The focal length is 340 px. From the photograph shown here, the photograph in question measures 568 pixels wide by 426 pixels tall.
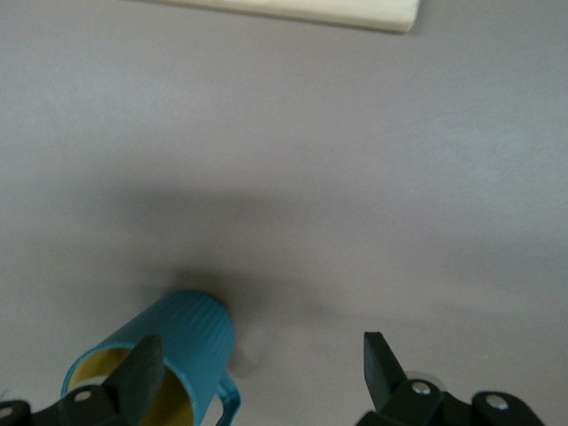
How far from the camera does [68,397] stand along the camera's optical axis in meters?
0.102

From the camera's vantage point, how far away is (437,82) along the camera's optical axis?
0.795 feet

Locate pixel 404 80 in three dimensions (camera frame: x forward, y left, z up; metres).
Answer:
(0.244, -0.085, 0.096)

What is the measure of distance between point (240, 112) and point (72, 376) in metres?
0.200

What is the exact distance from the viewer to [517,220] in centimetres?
24.7

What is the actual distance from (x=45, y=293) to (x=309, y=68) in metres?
0.288

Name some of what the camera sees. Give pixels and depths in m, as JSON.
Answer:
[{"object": "cup", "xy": [182, 341], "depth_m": 0.208}]

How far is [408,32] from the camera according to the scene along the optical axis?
0.241 m

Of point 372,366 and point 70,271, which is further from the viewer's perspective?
point 70,271

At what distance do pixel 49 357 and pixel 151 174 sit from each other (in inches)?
7.46

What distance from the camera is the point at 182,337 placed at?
0.211m

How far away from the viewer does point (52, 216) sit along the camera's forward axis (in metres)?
0.285

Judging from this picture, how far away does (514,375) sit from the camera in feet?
0.849

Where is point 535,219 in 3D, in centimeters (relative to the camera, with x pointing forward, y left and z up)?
(24.5, -18.0, -0.4)

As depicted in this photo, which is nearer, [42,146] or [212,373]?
[212,373]

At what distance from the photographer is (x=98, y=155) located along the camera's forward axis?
27.5 centimetres

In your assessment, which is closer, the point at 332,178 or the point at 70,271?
the point at 332,178
